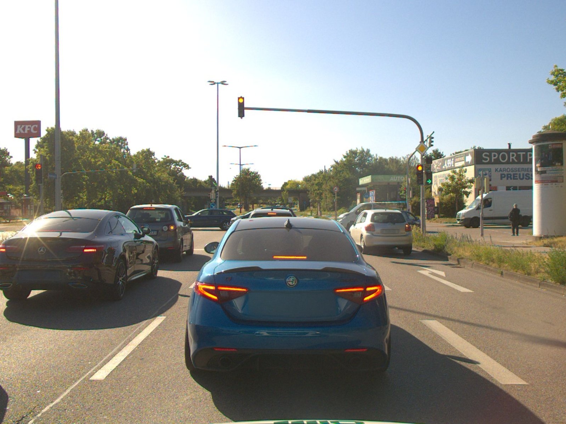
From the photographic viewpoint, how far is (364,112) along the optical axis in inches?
973

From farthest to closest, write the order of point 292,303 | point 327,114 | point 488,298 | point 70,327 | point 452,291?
point 327,114, point 452,291, point 488,298, point 70,327, point 292,303

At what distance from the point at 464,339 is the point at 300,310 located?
3.19 m

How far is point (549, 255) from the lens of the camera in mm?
11618

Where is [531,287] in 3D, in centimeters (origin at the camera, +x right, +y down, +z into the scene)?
(517, 149, 1186)

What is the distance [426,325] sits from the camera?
25.0ft

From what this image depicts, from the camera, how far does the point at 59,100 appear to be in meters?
25.6

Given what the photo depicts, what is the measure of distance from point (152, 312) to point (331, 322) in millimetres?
4480

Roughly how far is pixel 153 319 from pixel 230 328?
3.60 metres

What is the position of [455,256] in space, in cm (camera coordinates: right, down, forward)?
(536, 131, 1772)

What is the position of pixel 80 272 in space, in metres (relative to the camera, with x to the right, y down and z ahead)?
(-3.03, 0.87, 8.58)

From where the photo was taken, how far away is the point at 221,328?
15.0ft

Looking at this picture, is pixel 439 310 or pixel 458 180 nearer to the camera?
pixel 439 310

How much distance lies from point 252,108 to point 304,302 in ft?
67.7

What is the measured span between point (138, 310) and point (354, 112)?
17.9 meters

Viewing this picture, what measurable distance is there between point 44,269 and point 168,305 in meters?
1.89

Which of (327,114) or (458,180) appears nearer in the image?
(327,114)

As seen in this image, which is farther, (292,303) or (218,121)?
(218,121)

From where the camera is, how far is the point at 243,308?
4.59 metres

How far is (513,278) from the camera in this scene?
13.3 metres

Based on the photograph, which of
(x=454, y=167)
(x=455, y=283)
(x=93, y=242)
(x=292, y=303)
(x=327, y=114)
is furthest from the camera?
(x=454, y=167)

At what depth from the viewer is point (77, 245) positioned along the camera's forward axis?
850cm

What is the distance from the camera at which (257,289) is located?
4.56 metres
